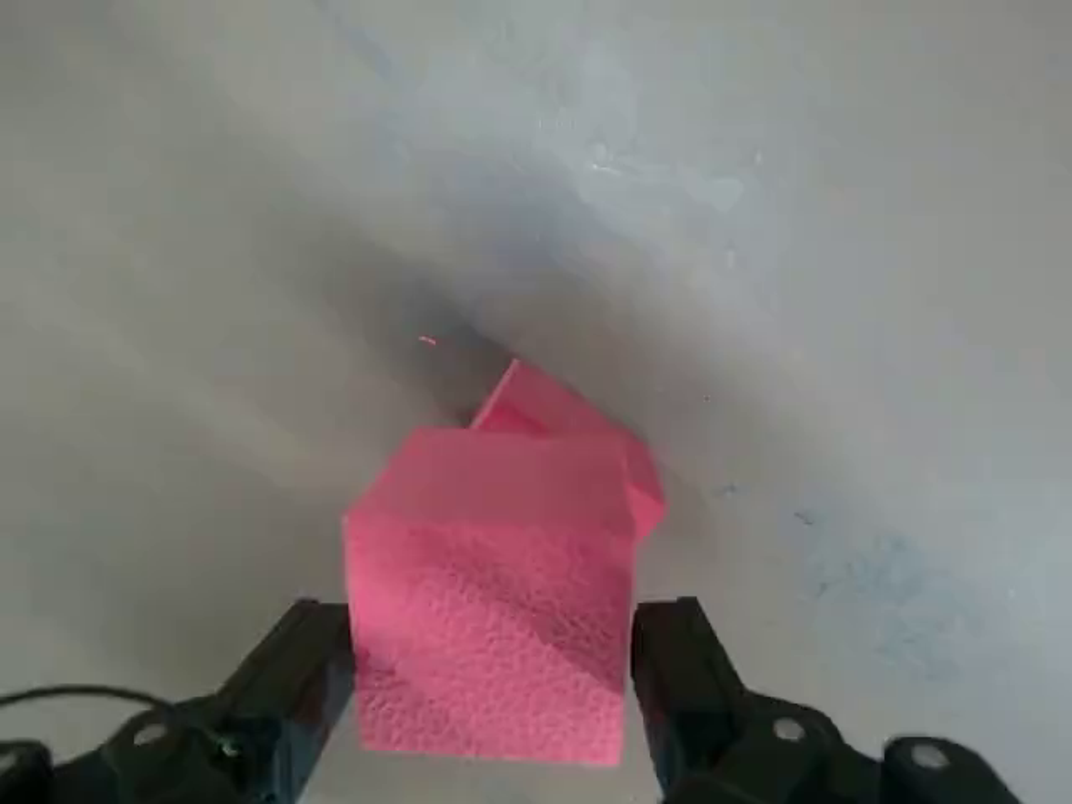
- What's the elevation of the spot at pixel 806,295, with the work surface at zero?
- 0.000 m
